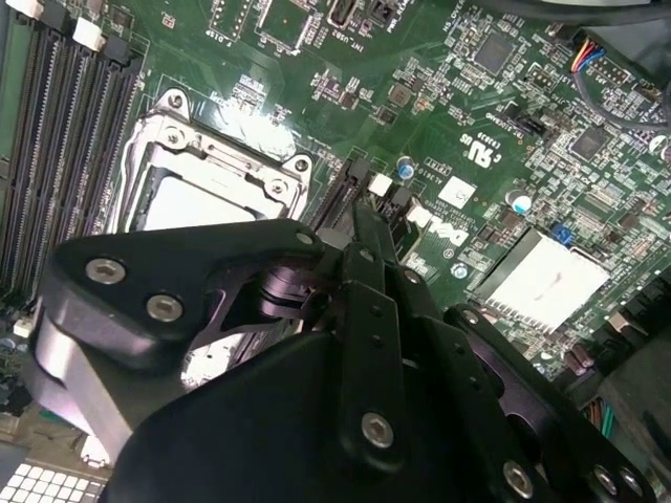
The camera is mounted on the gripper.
- The point at (343, 321) and the point at (301, 424): which is further from the camera? Answer in JSON.
- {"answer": "point at (343, 321)"}
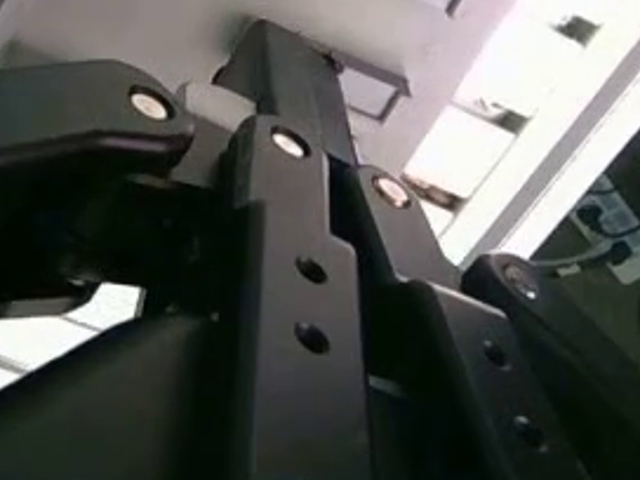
- The point at (460, 222) and the point at (549, 267): which is further from the camera? Answer in JSON.
- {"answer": "point at (549, 267)"}
